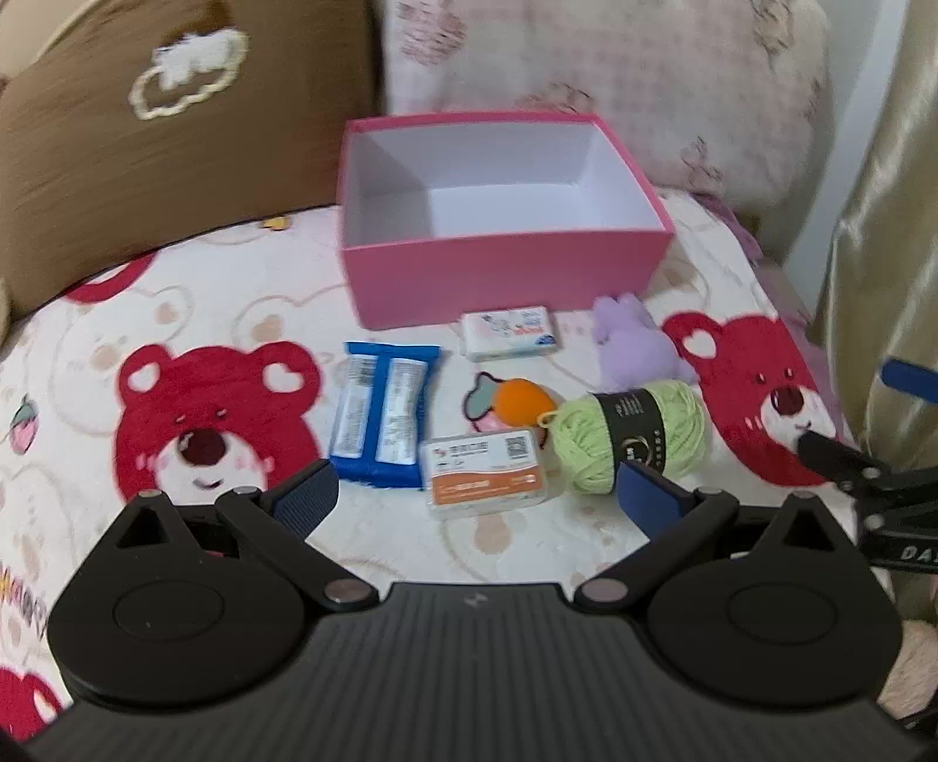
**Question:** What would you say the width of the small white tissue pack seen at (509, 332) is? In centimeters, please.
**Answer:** Around 4.5 cm, I'd say.

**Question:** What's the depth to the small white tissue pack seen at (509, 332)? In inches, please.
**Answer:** About 15.6 in from the camera.

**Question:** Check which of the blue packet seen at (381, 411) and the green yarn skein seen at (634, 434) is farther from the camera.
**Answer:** The blue packet.

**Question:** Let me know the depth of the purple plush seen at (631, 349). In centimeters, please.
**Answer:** It's 37.9 cm away.

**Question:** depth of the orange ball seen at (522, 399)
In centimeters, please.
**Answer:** It's roughly 35.7 cm from the lens.

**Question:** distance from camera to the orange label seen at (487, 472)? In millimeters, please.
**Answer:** Roughly 320 mm.

